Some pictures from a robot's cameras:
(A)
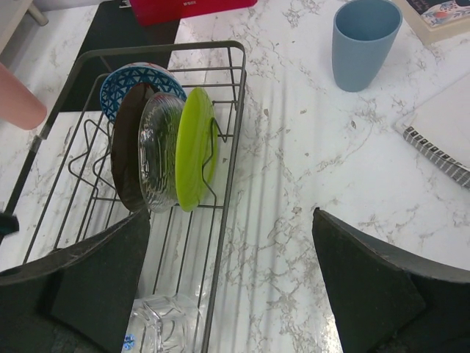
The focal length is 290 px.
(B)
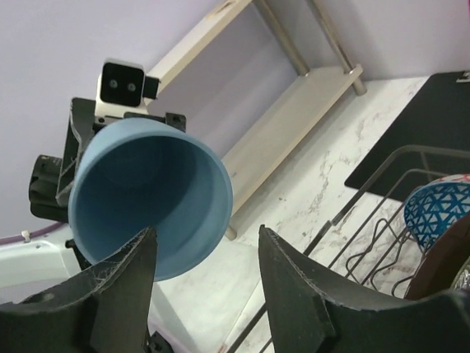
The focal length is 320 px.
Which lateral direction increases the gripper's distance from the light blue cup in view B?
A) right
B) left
A) right
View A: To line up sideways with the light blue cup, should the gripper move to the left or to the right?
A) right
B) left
A) right
